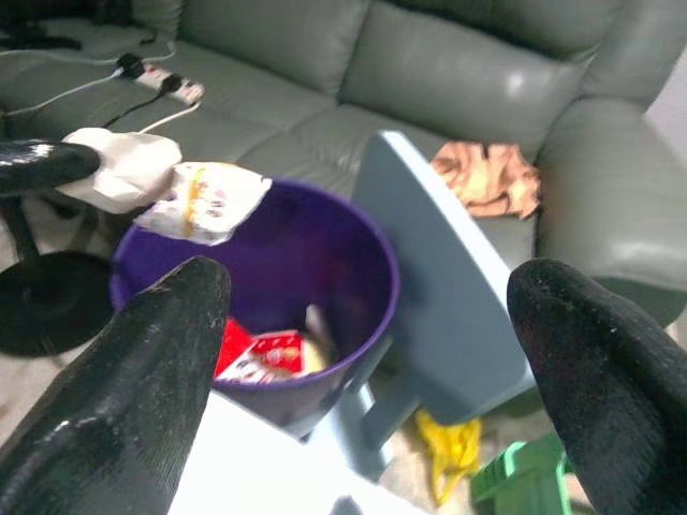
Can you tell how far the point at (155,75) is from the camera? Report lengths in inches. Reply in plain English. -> The distance between the lens and the point at (155,75) is 37.7 in.
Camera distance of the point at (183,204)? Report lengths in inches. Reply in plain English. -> The point at (183,204) lies at roughly 14.2 in from the camera.
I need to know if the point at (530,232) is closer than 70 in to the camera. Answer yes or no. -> Yes.
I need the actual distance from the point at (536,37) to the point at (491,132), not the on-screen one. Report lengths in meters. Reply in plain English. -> The point at (536,37) and the point at (491,132) are 0.216 m apart.
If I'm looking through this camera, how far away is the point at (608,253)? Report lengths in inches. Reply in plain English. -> The distance between the lens and the point at (608,253) is 24.7 in.
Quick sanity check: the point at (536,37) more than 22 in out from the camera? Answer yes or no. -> Yes.
